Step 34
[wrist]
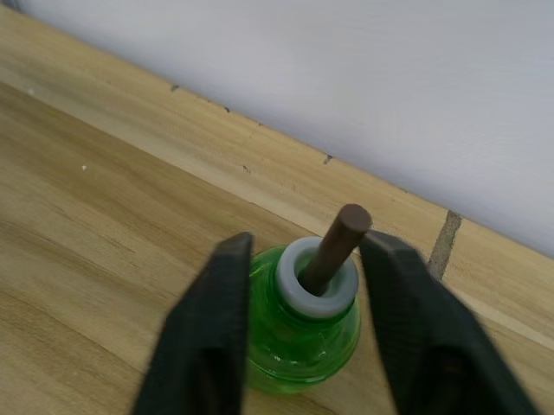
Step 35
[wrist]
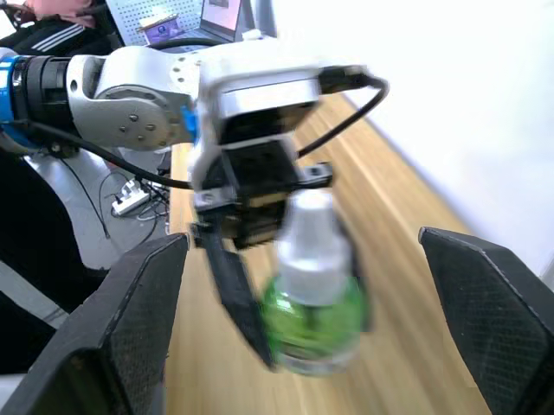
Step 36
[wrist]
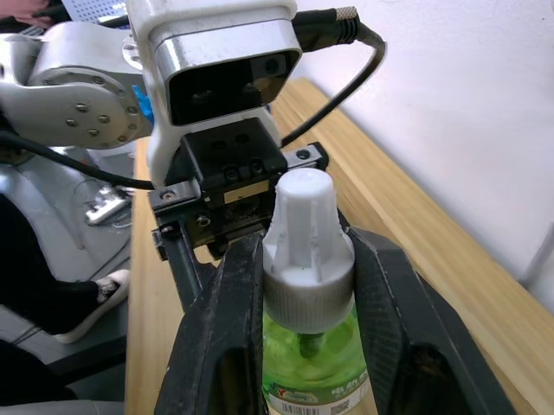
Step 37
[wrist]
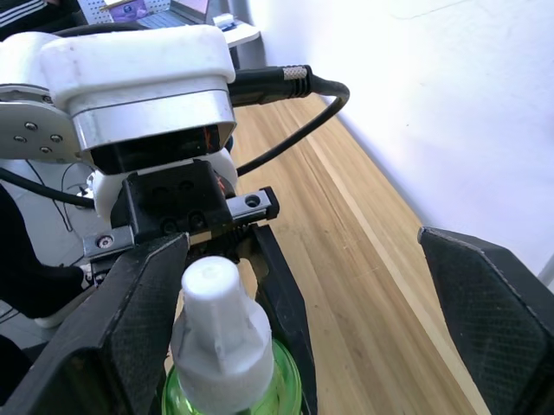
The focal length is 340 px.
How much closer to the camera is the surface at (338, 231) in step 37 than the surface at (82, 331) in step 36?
70.4 cm

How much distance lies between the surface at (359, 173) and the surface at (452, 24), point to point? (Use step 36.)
about 15.9 cm

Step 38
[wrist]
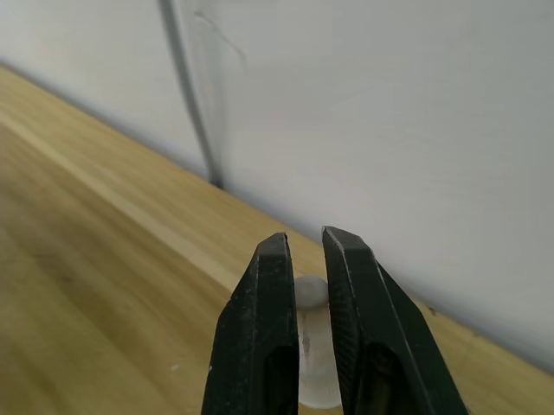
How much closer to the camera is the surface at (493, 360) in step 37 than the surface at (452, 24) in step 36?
16.5 cm

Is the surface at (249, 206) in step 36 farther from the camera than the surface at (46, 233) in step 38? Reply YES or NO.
NO

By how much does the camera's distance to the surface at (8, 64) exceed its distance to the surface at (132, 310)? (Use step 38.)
about 20.2 cm

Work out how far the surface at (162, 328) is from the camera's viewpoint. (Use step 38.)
about 16.3 cm

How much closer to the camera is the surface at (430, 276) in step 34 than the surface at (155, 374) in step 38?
7.6 cm

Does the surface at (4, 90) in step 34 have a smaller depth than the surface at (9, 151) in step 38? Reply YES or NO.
YES

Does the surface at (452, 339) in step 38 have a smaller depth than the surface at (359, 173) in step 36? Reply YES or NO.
YES

